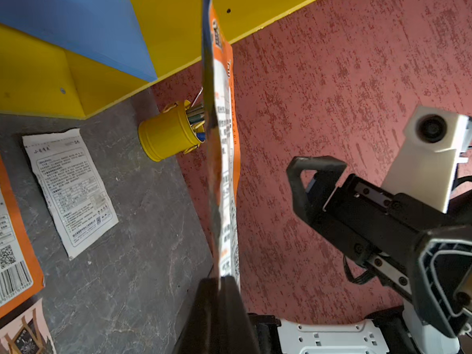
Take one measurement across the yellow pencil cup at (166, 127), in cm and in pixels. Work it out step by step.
Real span ≈ 8.9 cm
Endpoints: (162, 111), (174, 154)
Span in pixels = √((174 - 162)² + (154 - 111)²) = 45 px
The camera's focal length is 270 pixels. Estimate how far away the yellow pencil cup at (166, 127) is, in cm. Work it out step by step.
Distance from the camera = focal length × real span / span in pixels = 270 × 8.9 / 45 = 53.4 cm
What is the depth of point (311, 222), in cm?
25.6
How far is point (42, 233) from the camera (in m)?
0.30
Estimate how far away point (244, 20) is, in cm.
35.9
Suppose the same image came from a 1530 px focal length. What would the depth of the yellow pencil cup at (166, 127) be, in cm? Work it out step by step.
Distance from the camera = focal length × real span / span in pixels = 1530 × 8.9 / 45 = 302.6 cm
